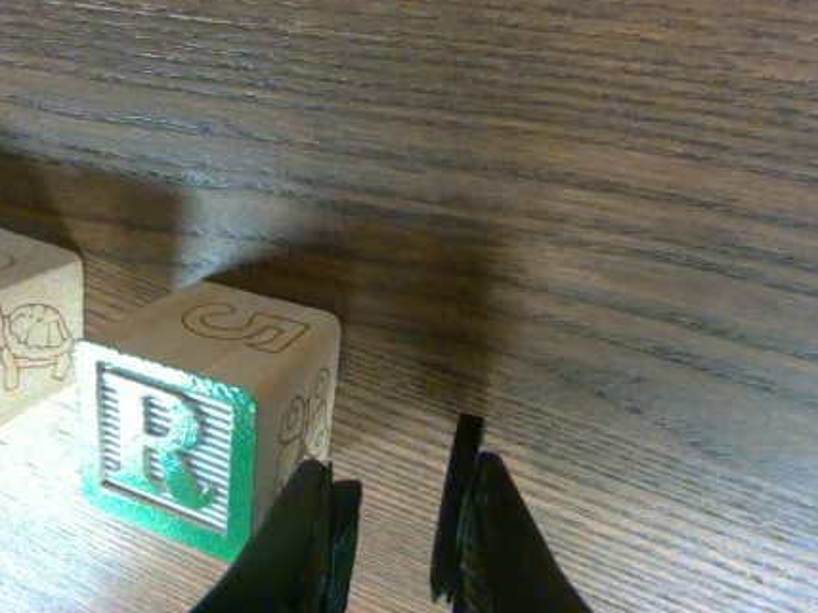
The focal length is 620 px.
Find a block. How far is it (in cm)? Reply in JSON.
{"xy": [205, 375], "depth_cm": 8.5}
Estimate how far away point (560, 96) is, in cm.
8.7
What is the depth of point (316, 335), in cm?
10.2
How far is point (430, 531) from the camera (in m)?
0.115
